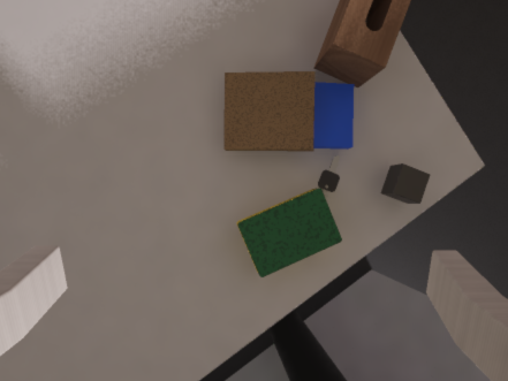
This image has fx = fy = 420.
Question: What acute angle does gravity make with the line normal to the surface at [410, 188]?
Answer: 0°

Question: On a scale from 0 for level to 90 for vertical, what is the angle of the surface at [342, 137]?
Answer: 0°

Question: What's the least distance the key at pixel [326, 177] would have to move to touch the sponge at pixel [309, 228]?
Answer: 0.2 in

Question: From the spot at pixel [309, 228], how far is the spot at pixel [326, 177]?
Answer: 2.4 in

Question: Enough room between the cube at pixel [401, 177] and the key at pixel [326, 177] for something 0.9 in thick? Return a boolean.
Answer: True

